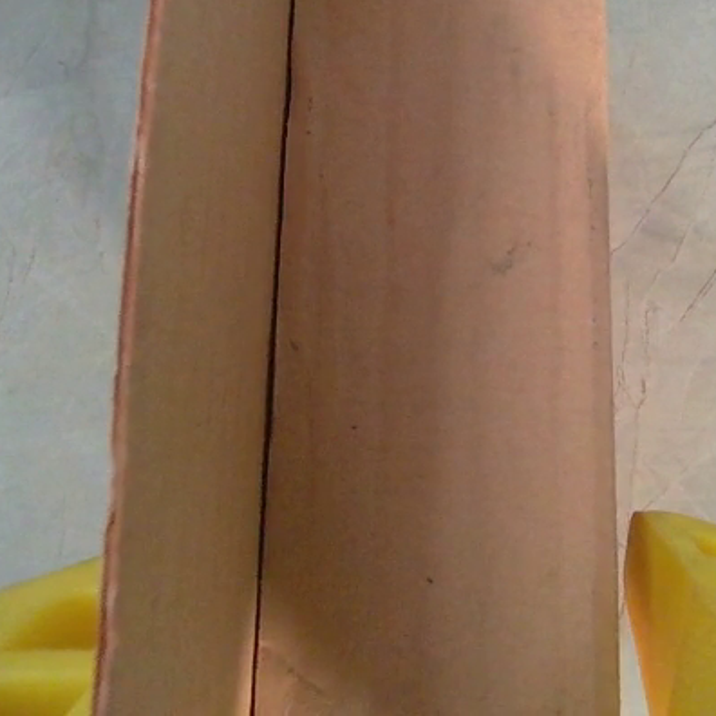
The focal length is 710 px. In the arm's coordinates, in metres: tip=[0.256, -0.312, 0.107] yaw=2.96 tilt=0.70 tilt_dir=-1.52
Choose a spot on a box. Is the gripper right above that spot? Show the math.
Box: pixel (364, 490)
Spot straight below the gripper: (449, 553)
Gap right in the image ≈ -0.006 m
Gap up in the image ≈ 0.009 m
Image right, in the arm's axes = (cos(yaw), sin(yaw)) = (cos(2.96), sin(2.96)) = (-0.984, 0.181)
Image up, in the arm's axes = (-sin(yaw), cos(yaw)) = (-0.181, -0.984)
Move = gap right · image right + gap up · image up = -0.006 · (-0.984, 0.181) + 0.009 · (-0.181, -0.984) = (0.004, -0.010) m
Target = tip + move = (0.256, -0.312) + (0.004, -0.010) = (0.260, -0.322) m
Distance to move = √(0.004² + (-0.010)²) = 0.011 m
Lined up (within 0.02 m)? 0.011 < 0.02, so yes
